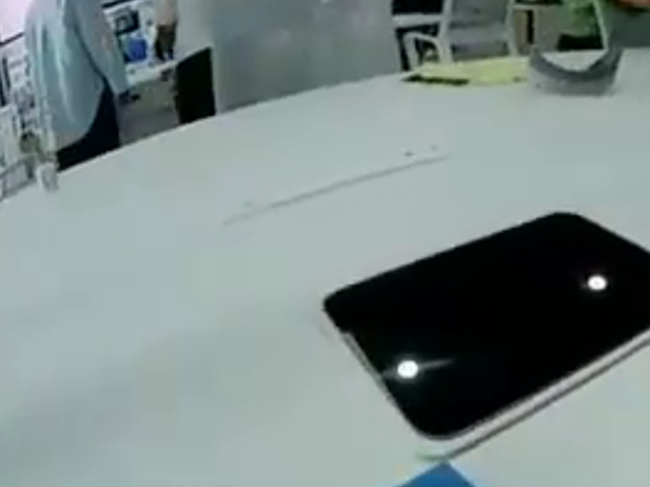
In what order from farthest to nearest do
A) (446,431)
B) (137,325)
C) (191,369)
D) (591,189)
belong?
(591,189) → (137,325) → (191,369) → (446,431)

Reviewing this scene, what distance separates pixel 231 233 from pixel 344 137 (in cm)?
28.9

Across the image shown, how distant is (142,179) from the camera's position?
30.92 inches

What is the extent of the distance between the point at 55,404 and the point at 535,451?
0.33 meters

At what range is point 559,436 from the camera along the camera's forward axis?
222 mm

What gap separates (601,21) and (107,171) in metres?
1.45

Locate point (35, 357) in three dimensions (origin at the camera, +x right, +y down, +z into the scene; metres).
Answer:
(-0.262, 0.086, 0.402)

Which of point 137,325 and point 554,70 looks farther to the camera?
point 554,70

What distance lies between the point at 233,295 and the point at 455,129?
42.2 cm

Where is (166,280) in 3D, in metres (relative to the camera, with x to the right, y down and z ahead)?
(-0.146, 0.030, 0.462)

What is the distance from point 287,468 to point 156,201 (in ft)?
1.63

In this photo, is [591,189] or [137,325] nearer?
[137,325]

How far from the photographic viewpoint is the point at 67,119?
2078 millimetres

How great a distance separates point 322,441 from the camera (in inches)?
10.18

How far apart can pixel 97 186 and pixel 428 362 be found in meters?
0.73

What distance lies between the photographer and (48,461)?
0.943ft

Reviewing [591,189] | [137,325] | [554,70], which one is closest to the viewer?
[137,325]

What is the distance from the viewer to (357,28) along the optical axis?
119.9 cm

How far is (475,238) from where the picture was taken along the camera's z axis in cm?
39.7

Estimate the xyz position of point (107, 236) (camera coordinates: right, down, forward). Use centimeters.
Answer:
(-27.0, -1.5, 60.2)

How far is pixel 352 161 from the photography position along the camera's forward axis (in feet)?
2.10

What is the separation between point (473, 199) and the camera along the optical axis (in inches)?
18.95
